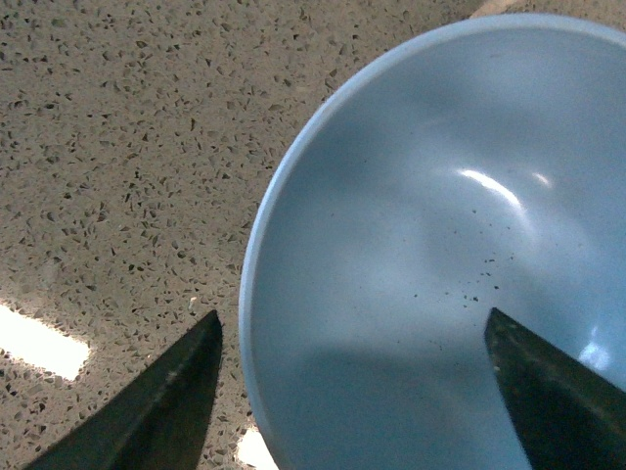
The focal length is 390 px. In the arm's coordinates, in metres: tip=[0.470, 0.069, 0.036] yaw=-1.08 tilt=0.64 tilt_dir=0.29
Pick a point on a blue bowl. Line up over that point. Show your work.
Blue bowl: at (451, 190)
Going straight down, the gripper lands at: (327, 315)
Error right in the image: about 0.042 m
Error up in the image: about 0.042 m
Image right, in the arm's axes = (cos(yaw), sin(yaw)) = (cos(-1.08), sin(-1.08)) = (0.471, -0.882)
Image up, in the arm's axes = (-sin(yaw), cos(yaw)) = (0.882, 0.471)
Move = error right * image right + error up * image up = 0.042 * (0.471, -0.882) + 0.042 * (0.882, 0.471) = (0.057, -0.017) m
Target = tip + move = (0.470, 0.069) + (0.057, -0.017) = (0.527, 0.052) m
Distance to move = sqrt(0.057^2 + (-0.017)^2) = 0.059 m
Lined up to begin with (within 0.02 m)? 0.059 >= 0.02, so no
